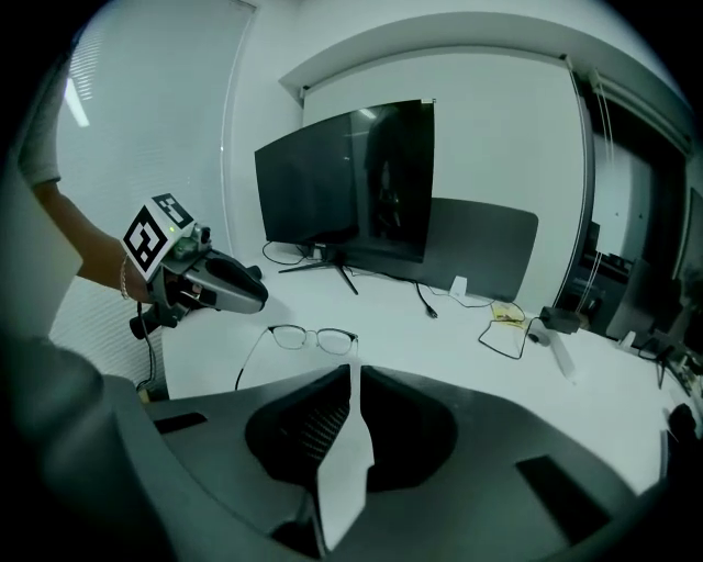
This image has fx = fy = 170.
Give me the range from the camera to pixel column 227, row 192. 25.4 inches
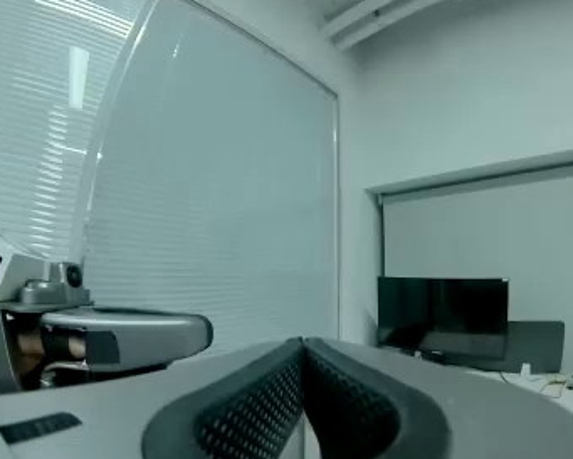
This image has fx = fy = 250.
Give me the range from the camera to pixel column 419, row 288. 47.2 inches
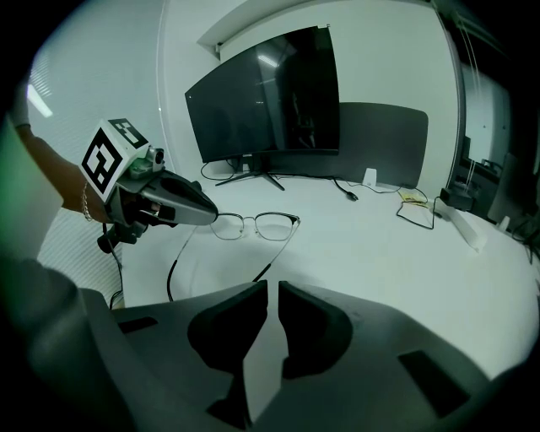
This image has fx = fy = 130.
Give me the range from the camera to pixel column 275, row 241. 8.2 inches
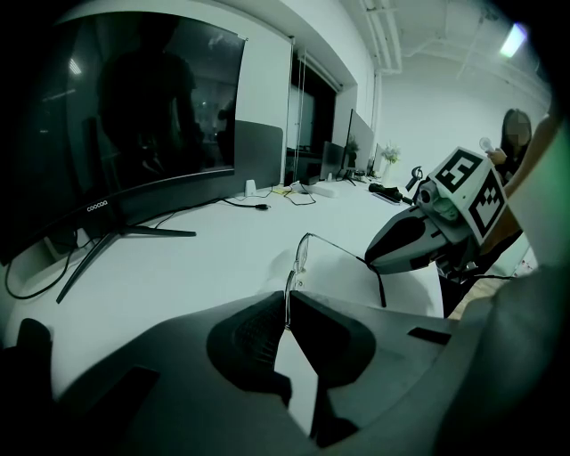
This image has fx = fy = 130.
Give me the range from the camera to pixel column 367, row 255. 7.2 inches
